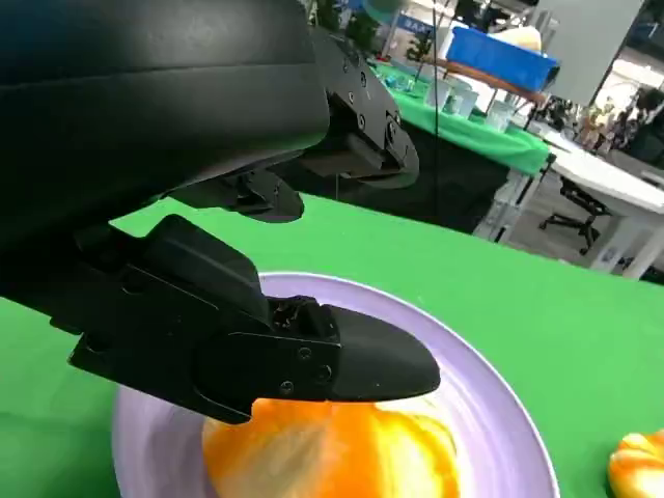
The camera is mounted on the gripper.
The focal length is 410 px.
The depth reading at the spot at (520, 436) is 20.5 cm.
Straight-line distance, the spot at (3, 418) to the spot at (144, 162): 16.1 cm.
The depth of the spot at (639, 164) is 291.4 cm.
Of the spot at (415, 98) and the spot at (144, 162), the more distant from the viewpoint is the spot at (415, 98).
